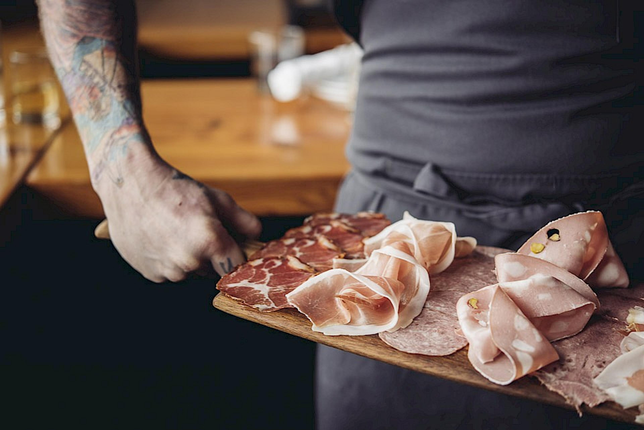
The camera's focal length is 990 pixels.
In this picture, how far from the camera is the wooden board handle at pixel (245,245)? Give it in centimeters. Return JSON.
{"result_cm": 76.4}

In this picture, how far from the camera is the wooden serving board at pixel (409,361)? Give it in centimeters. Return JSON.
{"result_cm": 64.2}

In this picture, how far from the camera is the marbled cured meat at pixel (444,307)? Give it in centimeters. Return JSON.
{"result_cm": 69.0}

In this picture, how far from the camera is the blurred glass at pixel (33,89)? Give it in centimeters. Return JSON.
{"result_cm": 123.5}

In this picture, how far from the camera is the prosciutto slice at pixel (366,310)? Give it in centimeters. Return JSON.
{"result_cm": 67.3}

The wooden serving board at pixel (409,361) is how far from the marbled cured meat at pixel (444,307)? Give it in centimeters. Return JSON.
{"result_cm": 6.4}

